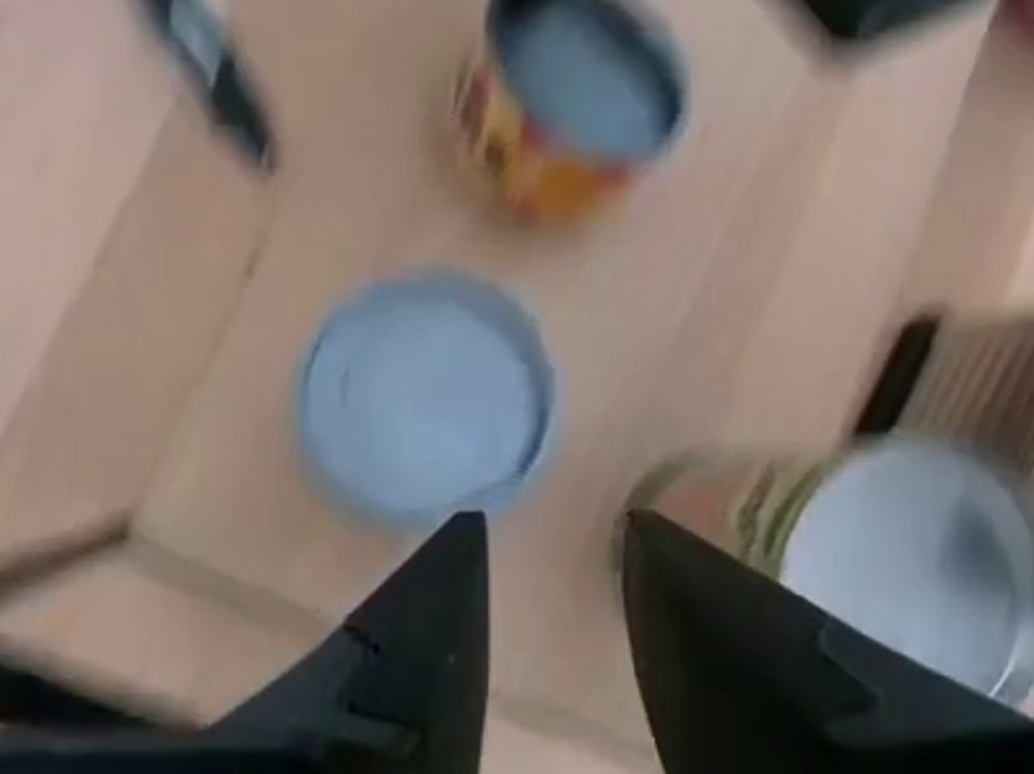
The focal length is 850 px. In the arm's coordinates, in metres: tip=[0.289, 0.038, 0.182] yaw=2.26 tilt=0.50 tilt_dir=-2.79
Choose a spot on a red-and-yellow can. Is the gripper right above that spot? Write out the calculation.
Red-and-yellow can: at (554, 177)
Spot straight below the gripper: (418, 525)
Offset right in the picture ~ 0.028 m
Offset up in the picture ~ 0.096 m
Picture right, in the arm's axes = (cos(yaw), sin(yaw)) = (cos(2.26), sin(2.26)) = (-0.636, 0.772)
Picture up, in the arm's axes = (-sin(yaw), cos(yaw)) = (-0.772, -0.636)
Move = offset right * picture right + offset up * picture up = 0.028 * (-0.636, 0.772) + 0.096 * (-0.772, -0.636) = (-0.092, -0.039) m
Goal = tip + move = (0.289, 0.038) + (-0.092, -0.039) = (0.197, -0.001) m
Distance to move = sqrt((-0.092)**2 + (-0.039)**2) = 0.100 m
Lined up (within 0.02 m)? 0.100 >= 0.02, so no
